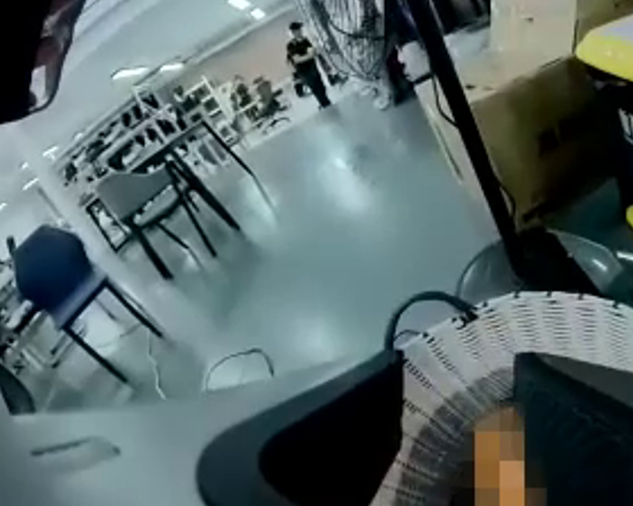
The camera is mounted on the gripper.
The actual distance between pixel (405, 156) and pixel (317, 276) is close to three feet.
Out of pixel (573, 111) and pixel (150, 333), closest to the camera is pixel (573, 111).
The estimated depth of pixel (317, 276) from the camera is five feet.
